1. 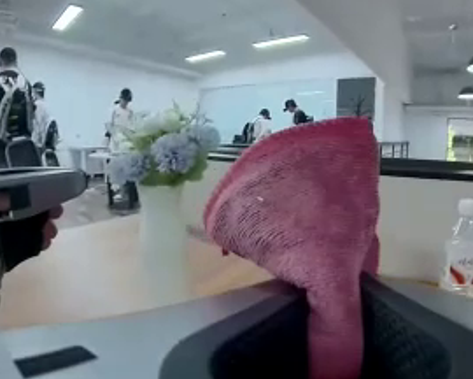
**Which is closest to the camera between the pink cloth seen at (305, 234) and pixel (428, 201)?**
I'd say the pink cloth seen at (305, 234).

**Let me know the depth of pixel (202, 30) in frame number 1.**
493.9 cm from the camera.

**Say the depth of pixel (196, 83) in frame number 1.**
634.4 cm.

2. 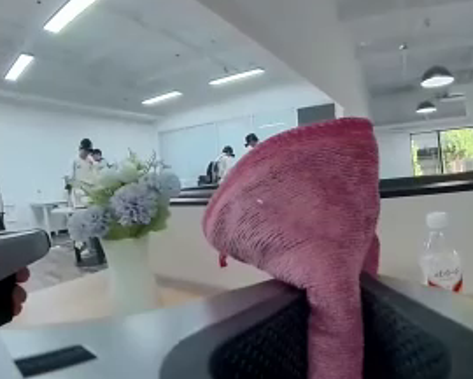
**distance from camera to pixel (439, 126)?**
The depth is 449.0 cm.

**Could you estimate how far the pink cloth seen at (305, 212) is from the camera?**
9.6 cm, roughly.

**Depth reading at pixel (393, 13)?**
Pixel (393, 13) sits about 287.9 cm away.

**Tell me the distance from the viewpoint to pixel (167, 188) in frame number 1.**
The camera is 42.6 cm from pixel (167, 188) in frame number 1.

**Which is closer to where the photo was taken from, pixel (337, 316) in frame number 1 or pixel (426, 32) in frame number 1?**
Pixel (337, 316) in frame number 1 is the nearer one.

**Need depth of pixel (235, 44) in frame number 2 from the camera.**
That's 421.5 cm.

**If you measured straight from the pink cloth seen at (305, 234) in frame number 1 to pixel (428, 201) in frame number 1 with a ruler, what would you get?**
Approximately 48.1 cm.

